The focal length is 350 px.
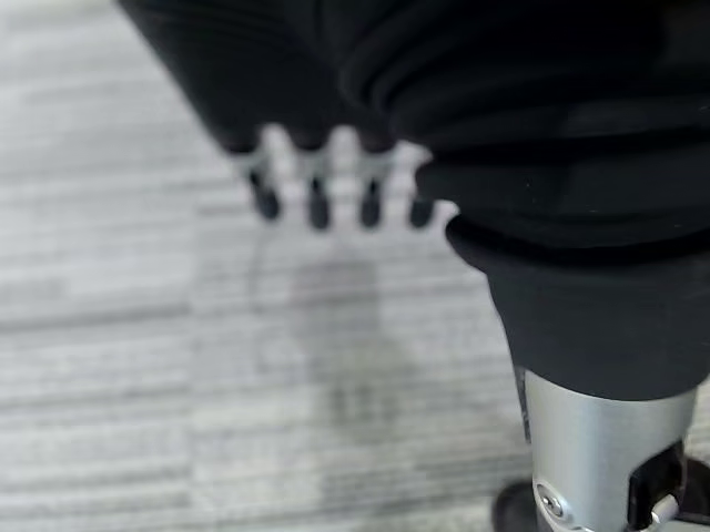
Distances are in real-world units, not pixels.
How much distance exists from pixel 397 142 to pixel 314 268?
0.225 m

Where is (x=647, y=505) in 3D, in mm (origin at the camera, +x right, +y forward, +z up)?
(81, 98, -63)

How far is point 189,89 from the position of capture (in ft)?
0.315

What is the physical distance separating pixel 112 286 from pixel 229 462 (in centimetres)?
22.1

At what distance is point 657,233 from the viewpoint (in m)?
0.065

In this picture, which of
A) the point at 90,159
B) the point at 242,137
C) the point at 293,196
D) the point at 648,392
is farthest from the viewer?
the point at 90,159

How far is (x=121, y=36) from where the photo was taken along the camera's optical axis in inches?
17.57

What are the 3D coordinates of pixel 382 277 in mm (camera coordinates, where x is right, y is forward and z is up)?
(20, 356, 9)

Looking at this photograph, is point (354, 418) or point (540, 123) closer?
point (540, 123)

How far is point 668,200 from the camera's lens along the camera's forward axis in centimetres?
6.0

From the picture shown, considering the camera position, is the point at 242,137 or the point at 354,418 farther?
the point at 354,418

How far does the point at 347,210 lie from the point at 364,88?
0.299 m

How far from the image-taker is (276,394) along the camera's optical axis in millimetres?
338

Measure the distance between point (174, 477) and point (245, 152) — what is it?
1.083 ft

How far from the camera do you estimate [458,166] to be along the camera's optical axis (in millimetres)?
74

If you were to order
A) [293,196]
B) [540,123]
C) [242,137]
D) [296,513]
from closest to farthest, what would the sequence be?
[540,123] → [242,137] → [296,513] → [293,196]

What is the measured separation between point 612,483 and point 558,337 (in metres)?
0.052

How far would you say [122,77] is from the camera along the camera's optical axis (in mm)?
431

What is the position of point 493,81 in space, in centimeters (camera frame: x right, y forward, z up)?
(2.3, 6.1, 3.6)

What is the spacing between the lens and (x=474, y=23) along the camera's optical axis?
57 mm

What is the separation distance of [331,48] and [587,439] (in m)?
0.118

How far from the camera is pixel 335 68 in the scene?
80 mm

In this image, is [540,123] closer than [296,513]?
Yes
